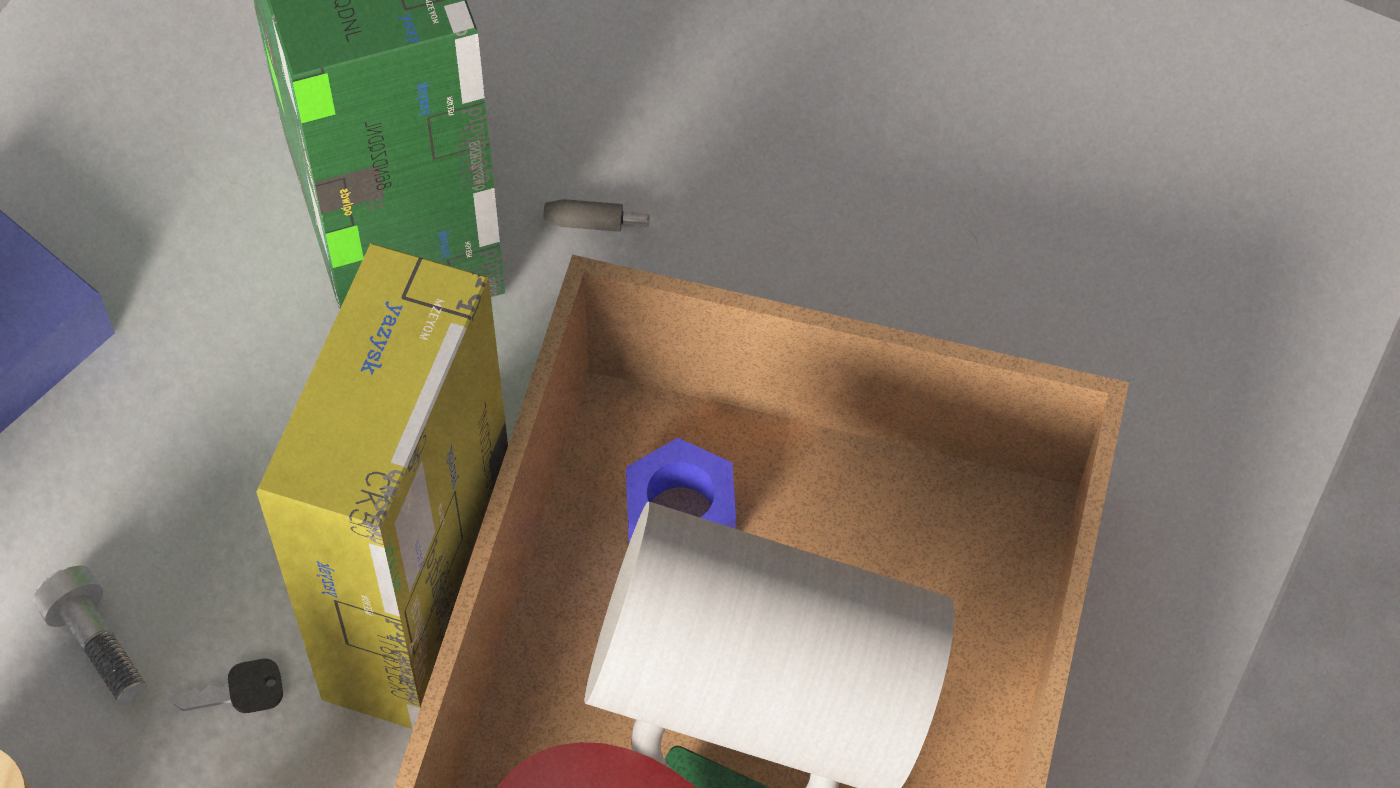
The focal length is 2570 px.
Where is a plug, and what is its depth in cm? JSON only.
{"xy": [592, 215], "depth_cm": 99.5}
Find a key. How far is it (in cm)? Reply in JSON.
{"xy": [239, 689], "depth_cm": 90.6}
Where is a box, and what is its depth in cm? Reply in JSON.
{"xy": [386, 129], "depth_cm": 87.1}
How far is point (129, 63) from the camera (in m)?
1.039
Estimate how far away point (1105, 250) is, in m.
1.002
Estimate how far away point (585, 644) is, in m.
0.916
